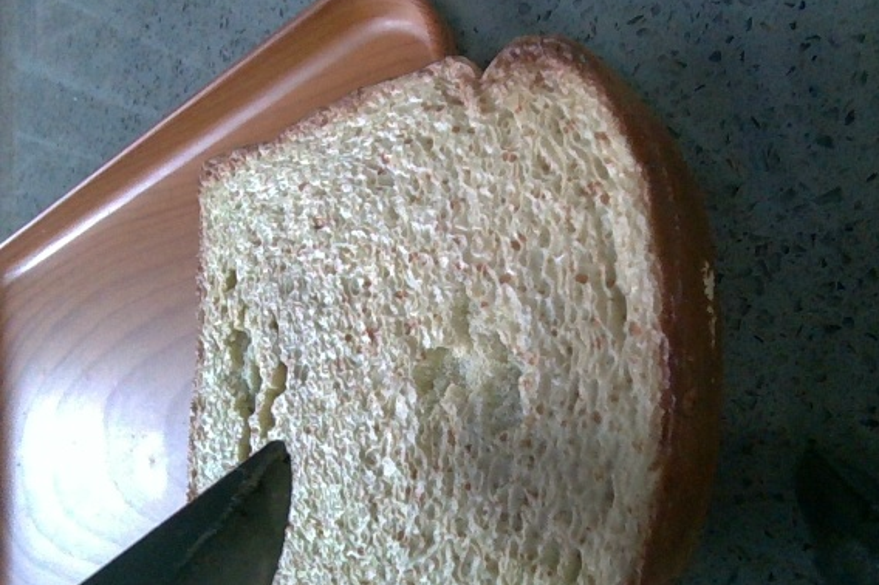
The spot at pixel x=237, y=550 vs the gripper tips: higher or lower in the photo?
lower
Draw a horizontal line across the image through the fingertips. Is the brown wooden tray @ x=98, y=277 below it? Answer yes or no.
no
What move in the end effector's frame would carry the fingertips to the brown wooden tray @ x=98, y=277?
16.4cm to the left, 3.5cm down, 14.0cm forward
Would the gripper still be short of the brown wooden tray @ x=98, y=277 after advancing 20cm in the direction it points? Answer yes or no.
no
